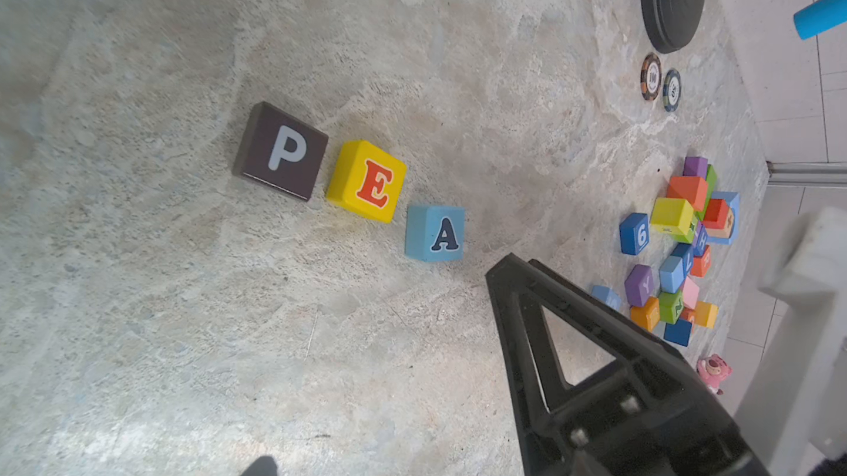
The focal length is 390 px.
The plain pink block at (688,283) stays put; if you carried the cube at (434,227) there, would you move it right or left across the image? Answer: right
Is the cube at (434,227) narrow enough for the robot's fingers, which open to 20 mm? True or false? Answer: False
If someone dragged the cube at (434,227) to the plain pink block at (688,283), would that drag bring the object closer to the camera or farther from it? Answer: farther
